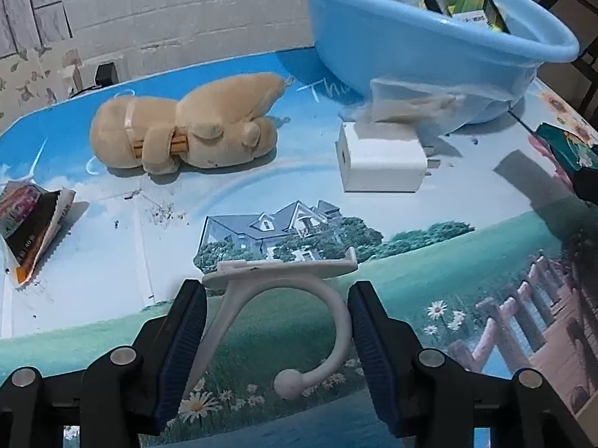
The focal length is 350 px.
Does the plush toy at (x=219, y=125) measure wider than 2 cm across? yes
